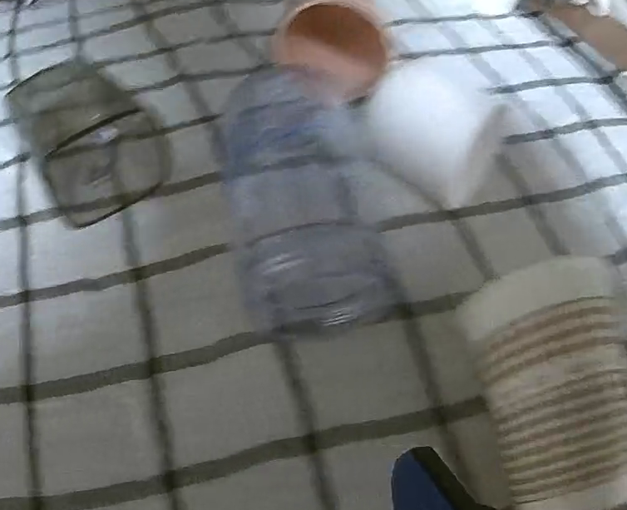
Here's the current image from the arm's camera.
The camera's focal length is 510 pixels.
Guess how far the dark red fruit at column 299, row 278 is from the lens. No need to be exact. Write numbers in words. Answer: Not in view
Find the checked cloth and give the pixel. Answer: column 107, row 374
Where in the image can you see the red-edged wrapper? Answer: Not in view
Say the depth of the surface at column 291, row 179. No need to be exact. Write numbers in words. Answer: Twenty centimetres
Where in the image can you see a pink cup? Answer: column 332, row 29
